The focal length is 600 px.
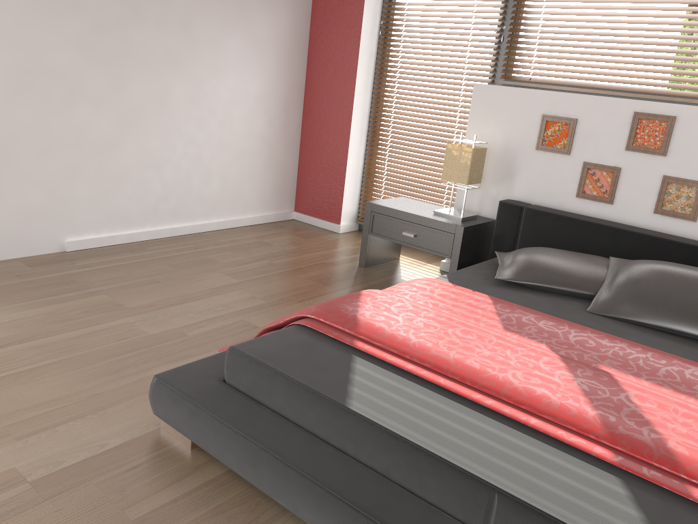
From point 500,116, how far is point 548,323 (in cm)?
173

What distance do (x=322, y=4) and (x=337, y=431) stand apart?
3.68m

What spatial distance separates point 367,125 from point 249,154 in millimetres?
920

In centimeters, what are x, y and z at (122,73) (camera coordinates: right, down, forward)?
(-132, -110, 352)

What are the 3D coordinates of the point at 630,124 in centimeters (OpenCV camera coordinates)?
(147, -72, 316)

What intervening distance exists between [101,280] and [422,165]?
231cm

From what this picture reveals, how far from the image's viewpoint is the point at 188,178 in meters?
4.07

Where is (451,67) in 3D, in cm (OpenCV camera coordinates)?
(69, -131, 406)

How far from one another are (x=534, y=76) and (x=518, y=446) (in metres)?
2.88

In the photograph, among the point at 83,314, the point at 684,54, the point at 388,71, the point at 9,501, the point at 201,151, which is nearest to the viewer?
the point at 9,501

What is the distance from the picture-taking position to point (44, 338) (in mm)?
2455

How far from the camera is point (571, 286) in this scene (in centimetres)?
271

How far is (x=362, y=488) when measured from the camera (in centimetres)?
148

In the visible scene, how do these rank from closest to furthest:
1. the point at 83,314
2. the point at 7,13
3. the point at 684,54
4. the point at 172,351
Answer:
the point at 172,351 → the point at 83,314 → the point at 7,13 → the point at 684,54

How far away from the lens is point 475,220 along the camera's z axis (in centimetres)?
360

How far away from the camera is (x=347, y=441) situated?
1.60 meters

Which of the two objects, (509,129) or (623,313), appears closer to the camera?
(623,313)

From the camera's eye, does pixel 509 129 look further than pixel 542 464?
Yes

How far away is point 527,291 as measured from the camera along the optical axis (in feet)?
9.01

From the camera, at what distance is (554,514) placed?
128cm

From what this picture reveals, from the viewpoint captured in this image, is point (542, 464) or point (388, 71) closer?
point (542, 464)

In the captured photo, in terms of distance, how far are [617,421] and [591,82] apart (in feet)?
8.32

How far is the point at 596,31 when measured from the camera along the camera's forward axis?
3.47 metres
